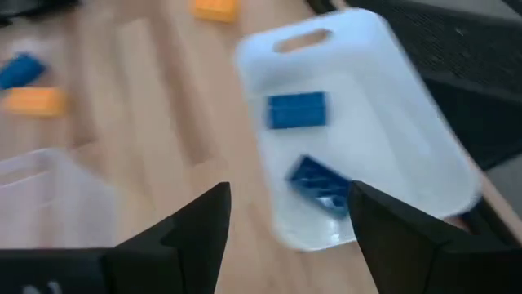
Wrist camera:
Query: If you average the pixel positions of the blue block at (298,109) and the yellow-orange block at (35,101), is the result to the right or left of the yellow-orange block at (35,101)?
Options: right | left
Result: right
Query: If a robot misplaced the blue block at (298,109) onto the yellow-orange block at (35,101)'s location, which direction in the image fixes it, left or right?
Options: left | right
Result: right
